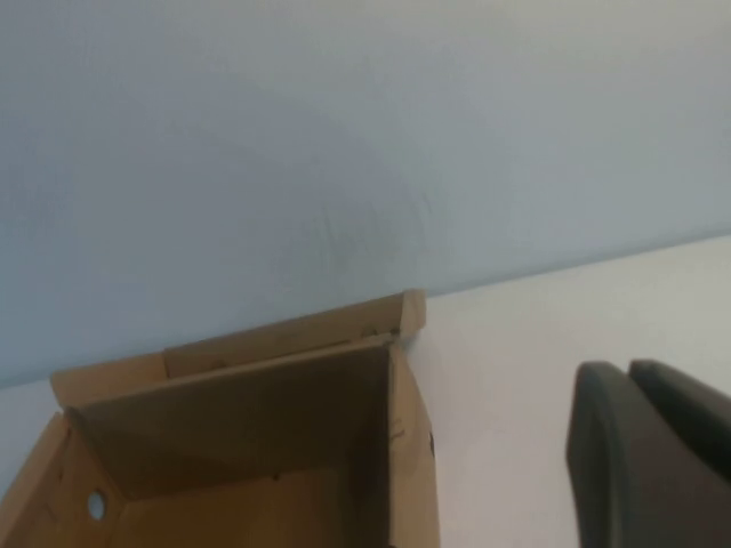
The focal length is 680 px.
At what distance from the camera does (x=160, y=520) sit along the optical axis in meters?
0.65

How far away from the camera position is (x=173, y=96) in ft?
2.34

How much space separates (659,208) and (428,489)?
1.497 ft

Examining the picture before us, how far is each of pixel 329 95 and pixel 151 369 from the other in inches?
14.62

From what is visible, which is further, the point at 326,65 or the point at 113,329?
the point at 113,329

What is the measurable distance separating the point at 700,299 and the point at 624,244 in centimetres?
12.0

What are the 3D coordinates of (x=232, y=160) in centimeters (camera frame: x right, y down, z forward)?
(-13.5, -13.3, 75.3)

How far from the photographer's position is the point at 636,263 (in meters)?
0.78

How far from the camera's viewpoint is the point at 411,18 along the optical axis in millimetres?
656

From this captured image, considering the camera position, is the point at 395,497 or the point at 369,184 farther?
the point at 369,184

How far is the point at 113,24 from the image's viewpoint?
67.7 centimetres

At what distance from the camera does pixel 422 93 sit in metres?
0.70

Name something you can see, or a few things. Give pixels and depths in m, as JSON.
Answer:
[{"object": "box", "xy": [229, 377], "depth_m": 0.601}]

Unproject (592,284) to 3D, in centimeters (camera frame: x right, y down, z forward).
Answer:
(26.3, 0.3, 76.7)

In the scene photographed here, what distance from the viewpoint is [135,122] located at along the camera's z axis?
0.73 m

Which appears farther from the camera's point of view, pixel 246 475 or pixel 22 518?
pixel 246 475

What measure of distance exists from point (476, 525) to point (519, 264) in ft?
1.17

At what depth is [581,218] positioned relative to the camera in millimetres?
774
